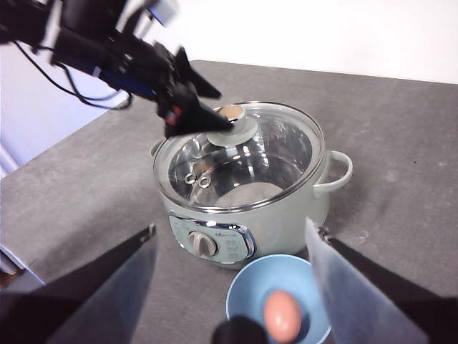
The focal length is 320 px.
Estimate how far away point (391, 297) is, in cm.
8.0
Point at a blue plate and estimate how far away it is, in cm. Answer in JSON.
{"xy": [243, 285], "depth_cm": 39.3}
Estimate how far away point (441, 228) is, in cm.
44.7
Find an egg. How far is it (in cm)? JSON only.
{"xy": [283, 318], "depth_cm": 36.0}
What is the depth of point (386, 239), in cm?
45.2
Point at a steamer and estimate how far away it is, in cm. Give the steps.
Pixel: (286, 215)
Opposite edges: (167, 210), (341, 152)
Span in the image = sqrt((341 - 167)**2 + (210 - 152)**2) = 183 px
Real span ~ 23.9 cm
Distance = focal length * real span / span in the image = 320 * 23.9 / 183 = 41.8 cm
